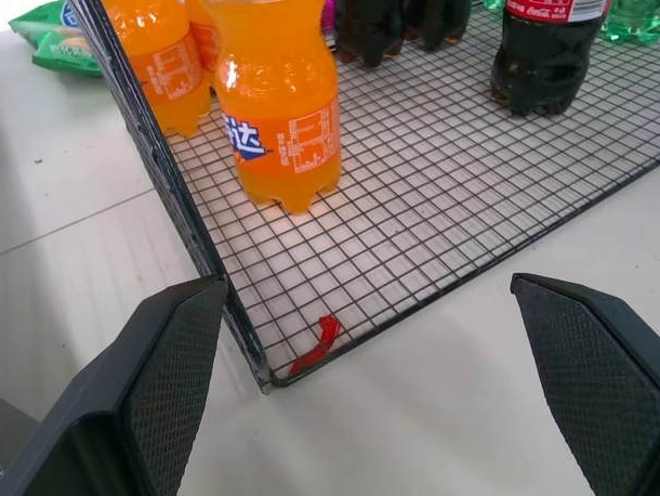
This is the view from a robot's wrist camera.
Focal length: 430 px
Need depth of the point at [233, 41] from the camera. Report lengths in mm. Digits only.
184
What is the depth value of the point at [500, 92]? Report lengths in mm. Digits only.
295
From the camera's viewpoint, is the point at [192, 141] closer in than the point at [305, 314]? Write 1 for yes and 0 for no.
0
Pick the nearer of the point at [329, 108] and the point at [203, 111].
point at [329, 108]
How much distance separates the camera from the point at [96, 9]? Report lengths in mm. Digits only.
98
